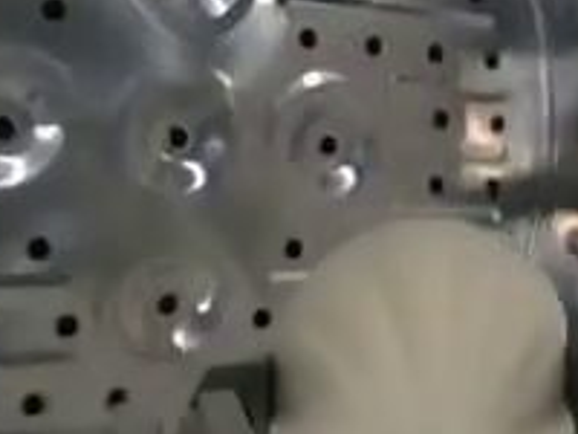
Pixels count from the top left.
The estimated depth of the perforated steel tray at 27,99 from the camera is 28.3 cm.
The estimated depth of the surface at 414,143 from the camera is 32.9 cm.
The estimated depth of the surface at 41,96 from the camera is 28.4 cm.
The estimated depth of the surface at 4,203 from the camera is 28.4 cm.
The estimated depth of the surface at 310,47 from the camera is 31.5 cm.
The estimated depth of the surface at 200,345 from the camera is 31.0 cm.
